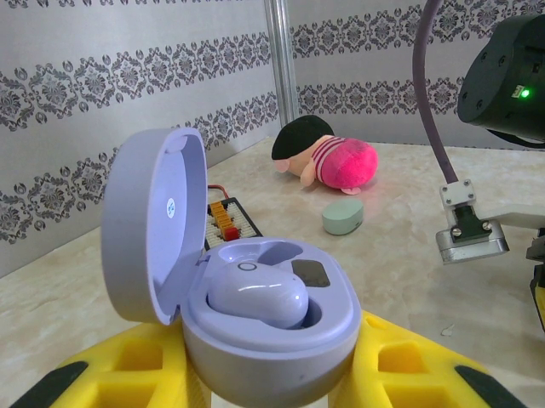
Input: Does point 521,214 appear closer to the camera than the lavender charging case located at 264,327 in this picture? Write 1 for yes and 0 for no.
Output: 0
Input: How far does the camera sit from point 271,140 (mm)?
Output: 805 mm
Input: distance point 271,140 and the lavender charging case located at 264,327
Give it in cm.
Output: 76.2 cm
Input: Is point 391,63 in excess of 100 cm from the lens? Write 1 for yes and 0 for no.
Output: 0
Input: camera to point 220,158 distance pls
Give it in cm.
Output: 72.0 cm
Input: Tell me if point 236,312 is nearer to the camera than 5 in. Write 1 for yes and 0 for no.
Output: 1
